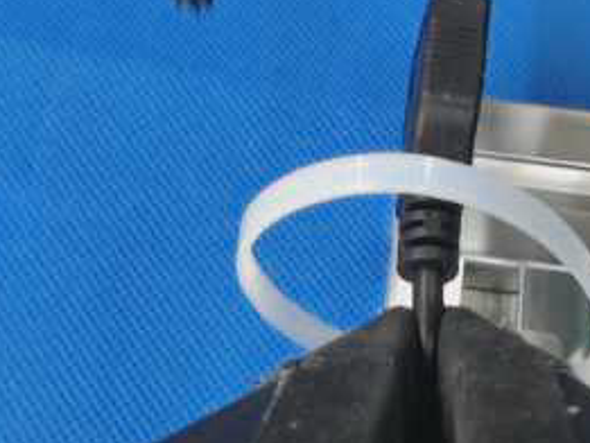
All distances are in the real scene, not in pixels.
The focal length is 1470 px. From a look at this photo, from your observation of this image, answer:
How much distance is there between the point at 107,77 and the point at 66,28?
1.3 centimetres

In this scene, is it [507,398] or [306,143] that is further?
[306,143]

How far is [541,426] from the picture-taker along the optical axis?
10.9 cm

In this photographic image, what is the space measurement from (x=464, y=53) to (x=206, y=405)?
7.8 centimetres

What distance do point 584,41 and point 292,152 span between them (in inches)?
2.22

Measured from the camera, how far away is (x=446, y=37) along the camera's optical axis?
0.171m

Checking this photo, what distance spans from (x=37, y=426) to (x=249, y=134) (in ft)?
0.199

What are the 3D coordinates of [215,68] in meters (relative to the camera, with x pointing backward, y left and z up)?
(-0.254, 0.013, 0.026)

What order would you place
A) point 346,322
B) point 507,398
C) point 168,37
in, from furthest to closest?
point 168,37
point 346,322
point 507,398

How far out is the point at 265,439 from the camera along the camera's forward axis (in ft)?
0.359

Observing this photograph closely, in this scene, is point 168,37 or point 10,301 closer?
point 10,301

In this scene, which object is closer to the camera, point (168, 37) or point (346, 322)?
point (346, 322)

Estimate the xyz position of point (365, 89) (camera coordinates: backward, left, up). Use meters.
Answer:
(-0.252, -0.012, 0.023)

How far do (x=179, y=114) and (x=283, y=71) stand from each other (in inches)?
0.77

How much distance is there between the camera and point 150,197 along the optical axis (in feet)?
0.791

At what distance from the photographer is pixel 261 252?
0.236 m

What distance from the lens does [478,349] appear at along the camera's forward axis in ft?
0.447

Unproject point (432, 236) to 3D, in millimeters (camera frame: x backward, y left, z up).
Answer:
(-164, -15, -2)

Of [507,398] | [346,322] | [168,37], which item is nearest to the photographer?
[507,398]

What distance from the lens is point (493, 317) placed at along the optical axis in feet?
0.662

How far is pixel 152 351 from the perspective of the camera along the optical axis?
0.227 metres

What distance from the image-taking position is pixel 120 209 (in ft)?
0.788

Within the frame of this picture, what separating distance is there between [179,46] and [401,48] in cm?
3.8
